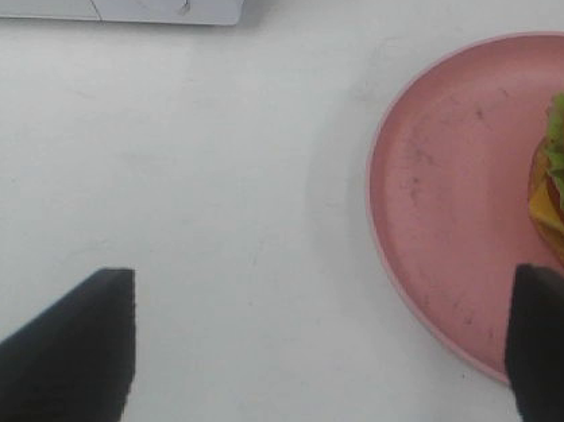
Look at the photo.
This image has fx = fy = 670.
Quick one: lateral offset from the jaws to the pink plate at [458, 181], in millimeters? 83 right
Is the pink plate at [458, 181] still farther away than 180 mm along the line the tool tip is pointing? yes
